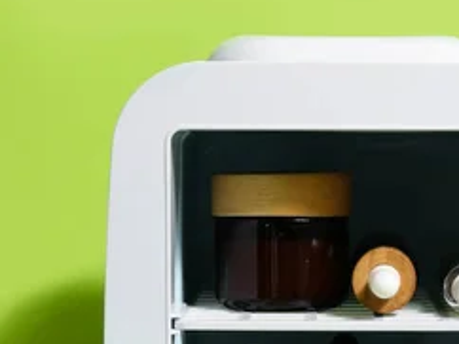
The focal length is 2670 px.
distant one of the wooden jar lid at x=283, y=194, the surface at x=8, y=257: The surface at x=8, y=257
the brown cosmetic jar vs the surface at x=78, y=48 nearer: The brown cosmetic jar
the wooden jar lid at x=283, y=194 → the surface at x=8, y=257 length: 9.9 inches
camera-to-surface at x=317, y=230 distance: 42.8 inches
